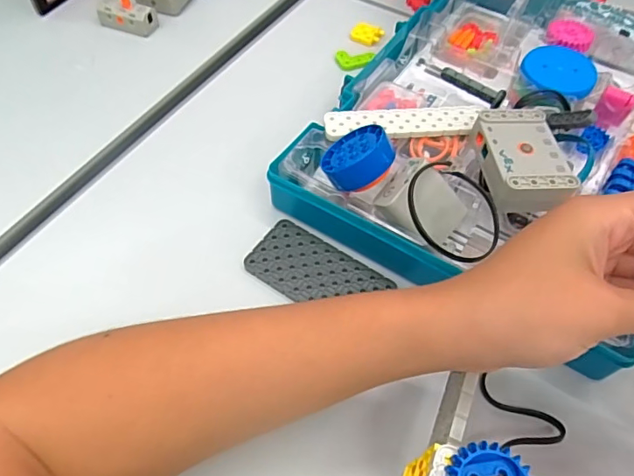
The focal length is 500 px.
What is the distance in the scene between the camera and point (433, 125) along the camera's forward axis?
37.3 centimetres

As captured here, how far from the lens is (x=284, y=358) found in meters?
0.224

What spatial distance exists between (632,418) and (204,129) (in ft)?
1.237

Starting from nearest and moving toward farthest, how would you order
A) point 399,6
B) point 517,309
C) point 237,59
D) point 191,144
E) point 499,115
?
1. point 517,309
2. point 499,115
3. point 191,144
4. point 237,59
5. point 399,6

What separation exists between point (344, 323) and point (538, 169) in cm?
19.0

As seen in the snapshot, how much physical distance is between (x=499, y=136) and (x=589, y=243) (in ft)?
0.506

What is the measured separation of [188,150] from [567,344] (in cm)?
32.1

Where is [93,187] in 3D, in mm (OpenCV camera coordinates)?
(-176, -39, 389)

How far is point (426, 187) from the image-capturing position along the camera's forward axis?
12.91 inches

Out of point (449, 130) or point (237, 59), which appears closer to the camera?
point (449, 130)

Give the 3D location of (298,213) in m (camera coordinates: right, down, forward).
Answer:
(-0.014, -0.018, 0.380)

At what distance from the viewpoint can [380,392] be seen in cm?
30.7

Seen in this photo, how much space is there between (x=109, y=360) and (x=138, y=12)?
0.376 meters

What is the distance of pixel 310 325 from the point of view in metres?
0.225

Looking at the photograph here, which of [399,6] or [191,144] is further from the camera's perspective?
[399,6]

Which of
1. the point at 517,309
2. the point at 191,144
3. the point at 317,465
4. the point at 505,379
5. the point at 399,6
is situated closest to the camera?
the point at 517,309

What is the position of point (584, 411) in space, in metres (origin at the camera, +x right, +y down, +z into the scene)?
(0.166, 0.108, 0.309)

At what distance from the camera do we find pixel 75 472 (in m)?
0.220

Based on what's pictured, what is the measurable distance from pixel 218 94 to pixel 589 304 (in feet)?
1.169

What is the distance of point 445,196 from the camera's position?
335 mm

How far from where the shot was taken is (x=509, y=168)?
328 millimetres

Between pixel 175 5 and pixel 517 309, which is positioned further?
pixel 175 5

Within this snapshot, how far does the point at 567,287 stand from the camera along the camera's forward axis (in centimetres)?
20.1
